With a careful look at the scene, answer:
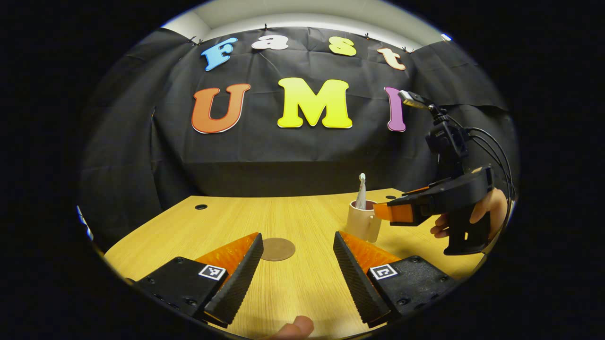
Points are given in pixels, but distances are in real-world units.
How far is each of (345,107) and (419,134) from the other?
45.6 cm

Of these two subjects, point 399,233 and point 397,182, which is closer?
point 399,233

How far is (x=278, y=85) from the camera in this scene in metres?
0.587

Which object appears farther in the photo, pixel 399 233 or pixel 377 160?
pixel 377 160

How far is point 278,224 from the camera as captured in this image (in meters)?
0.404

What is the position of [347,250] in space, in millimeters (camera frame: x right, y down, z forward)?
(39, 73, 106)

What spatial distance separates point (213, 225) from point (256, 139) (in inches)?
16.36

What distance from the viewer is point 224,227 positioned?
353 mm

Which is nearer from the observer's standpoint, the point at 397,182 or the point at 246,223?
the point at 246,223

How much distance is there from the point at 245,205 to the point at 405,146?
860mm

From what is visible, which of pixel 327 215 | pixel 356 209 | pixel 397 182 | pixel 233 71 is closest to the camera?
pixel 356 209

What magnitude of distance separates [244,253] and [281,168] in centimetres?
53.9

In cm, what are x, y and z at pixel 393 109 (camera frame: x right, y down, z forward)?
(51.6, -39.7, 64.9)

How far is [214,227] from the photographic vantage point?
0.345 m

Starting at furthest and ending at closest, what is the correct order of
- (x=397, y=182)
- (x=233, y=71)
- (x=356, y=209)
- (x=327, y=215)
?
(x=397, y=182) > (x=233, y=71) > (x=327, y=215) > (x=356, y=209)

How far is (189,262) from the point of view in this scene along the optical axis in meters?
0.062

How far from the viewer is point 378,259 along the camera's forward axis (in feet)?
0.279

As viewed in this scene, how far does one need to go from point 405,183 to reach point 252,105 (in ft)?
2.945

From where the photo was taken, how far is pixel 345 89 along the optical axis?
2.101ft

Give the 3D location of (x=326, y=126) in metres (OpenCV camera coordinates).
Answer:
(0.120, -0.235, 0.647)

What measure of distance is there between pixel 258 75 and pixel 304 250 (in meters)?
0.799

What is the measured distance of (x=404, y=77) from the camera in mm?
621

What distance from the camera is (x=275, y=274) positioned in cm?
20.6
